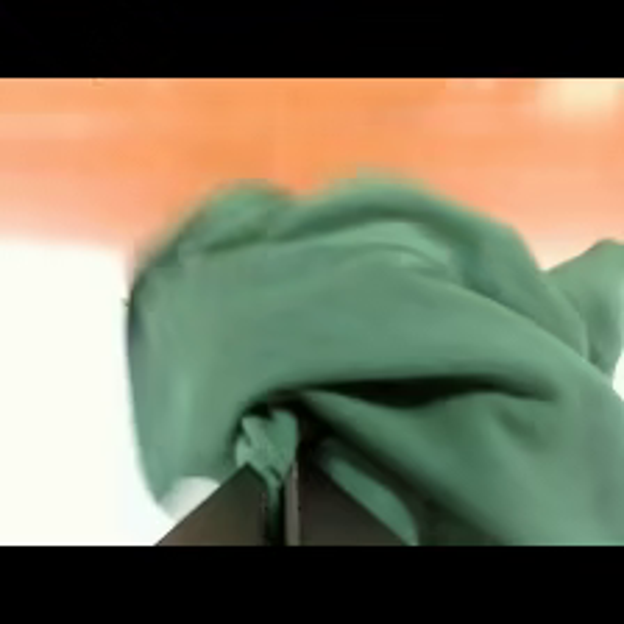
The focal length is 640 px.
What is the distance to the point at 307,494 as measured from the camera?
0.512ft

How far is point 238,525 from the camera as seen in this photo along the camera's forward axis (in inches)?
5.52

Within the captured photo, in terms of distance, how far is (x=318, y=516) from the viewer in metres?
0.145

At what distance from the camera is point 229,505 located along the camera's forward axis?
15.0 cm

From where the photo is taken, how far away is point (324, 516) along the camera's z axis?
0.145 meters

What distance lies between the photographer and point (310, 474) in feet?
0.545

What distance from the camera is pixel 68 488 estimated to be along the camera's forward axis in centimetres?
41.8

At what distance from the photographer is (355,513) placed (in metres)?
0.145
